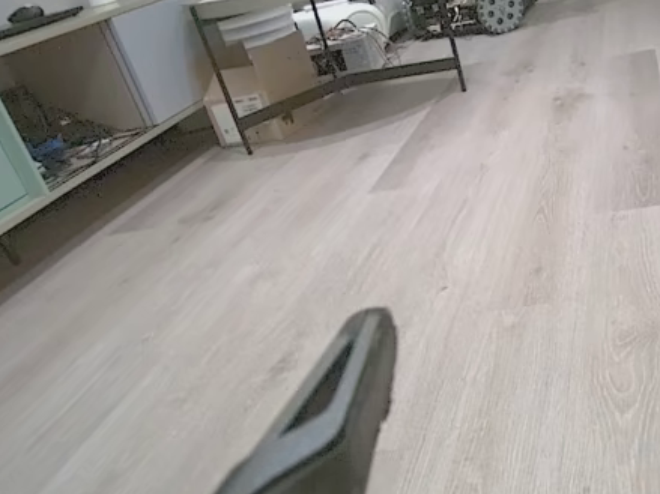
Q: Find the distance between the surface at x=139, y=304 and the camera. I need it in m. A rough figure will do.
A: Maybe 1.68 meters.
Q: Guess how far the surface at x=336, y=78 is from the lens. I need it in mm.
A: It's roughly 2602 millimeters from the lens.
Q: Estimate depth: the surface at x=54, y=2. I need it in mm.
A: Close to 2564 millimeters.
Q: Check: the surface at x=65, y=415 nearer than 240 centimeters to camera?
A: Yes.
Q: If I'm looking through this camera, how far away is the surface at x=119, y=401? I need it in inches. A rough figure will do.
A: The camera is 53 inches from the surface at x=119, y=401.
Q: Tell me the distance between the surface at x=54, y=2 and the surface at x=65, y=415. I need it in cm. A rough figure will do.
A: The distance is about 162 centimeters.
